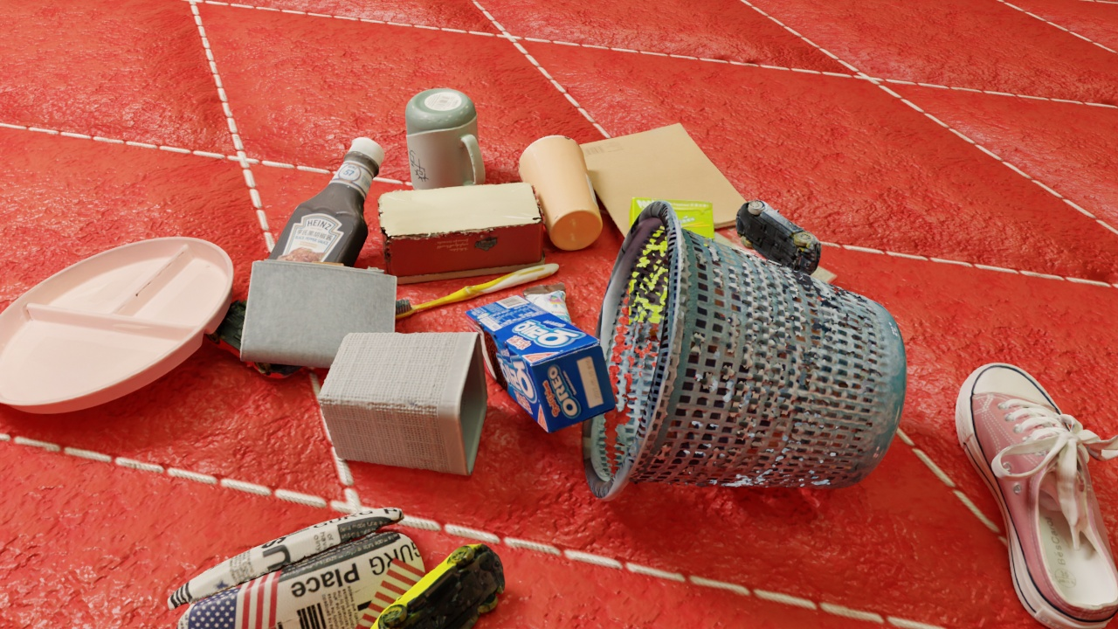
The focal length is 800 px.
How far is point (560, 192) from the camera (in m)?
0.851
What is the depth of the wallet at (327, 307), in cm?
72.6
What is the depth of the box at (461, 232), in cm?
83.8
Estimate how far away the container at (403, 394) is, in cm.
65.0
